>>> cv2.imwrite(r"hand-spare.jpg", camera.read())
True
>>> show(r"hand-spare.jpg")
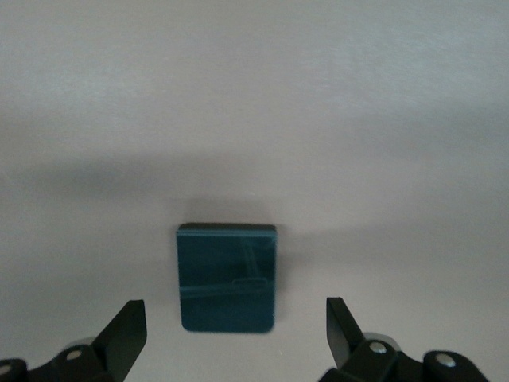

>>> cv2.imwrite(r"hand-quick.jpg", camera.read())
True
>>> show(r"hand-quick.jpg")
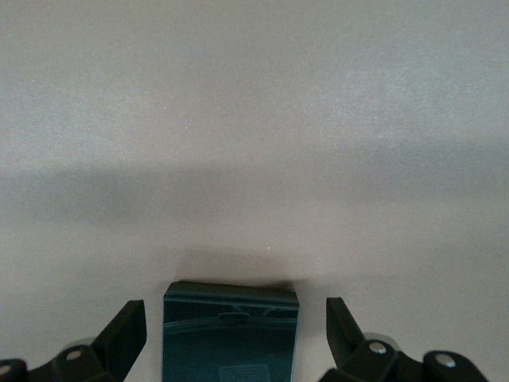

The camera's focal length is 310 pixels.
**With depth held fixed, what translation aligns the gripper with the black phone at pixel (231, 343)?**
left: 0.3 cm, down: 1.8 cm

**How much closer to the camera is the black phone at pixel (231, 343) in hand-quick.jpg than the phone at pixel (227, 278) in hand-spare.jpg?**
5.8 cm

